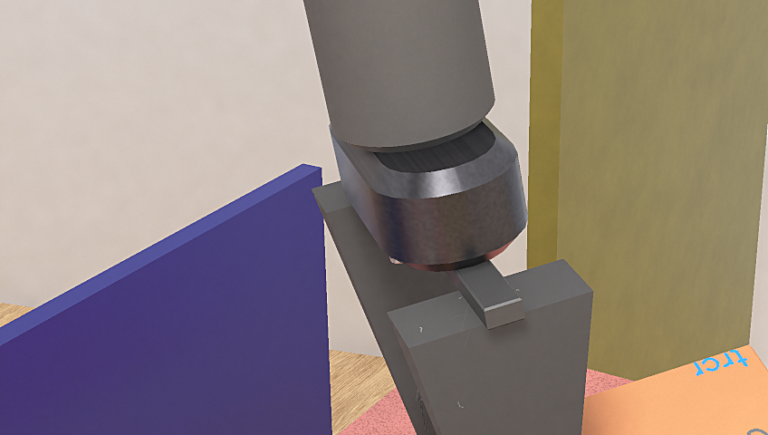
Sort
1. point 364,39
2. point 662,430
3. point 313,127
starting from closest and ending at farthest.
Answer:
point 364,39 < point 662,430 < point 313,127

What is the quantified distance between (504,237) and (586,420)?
0.306 ft

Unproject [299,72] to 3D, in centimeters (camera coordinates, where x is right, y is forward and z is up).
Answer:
(-15.8, 276.2, 27.1)

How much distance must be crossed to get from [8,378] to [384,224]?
2.256 feet

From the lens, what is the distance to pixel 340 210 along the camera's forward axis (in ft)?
1.422

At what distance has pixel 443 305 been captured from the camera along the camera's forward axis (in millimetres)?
370

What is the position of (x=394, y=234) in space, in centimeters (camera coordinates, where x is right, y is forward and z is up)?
(0.3, 36.9, -0.4)

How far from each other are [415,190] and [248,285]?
87.2 cm

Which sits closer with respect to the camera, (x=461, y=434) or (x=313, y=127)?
(x=461, y=434)

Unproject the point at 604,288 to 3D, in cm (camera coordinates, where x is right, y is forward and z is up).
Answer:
(24.2, 162.5, -7.8)

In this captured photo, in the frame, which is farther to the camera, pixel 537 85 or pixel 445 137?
pixel 537 85

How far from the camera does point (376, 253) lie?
0.442m

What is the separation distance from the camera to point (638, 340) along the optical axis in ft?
5.741

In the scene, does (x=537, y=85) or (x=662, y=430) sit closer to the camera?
(x=662, y=430)

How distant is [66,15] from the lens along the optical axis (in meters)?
2.879

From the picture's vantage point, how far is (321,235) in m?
1.302

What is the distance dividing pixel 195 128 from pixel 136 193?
208 millimetres

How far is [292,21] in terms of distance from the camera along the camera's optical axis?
272.7 centimetres

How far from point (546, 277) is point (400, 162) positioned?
47 mm

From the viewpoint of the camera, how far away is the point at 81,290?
106.5 centimetres

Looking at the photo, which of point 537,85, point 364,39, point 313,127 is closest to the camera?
point 364,39

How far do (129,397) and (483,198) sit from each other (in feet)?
2.616

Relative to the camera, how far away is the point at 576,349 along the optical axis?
0.370m
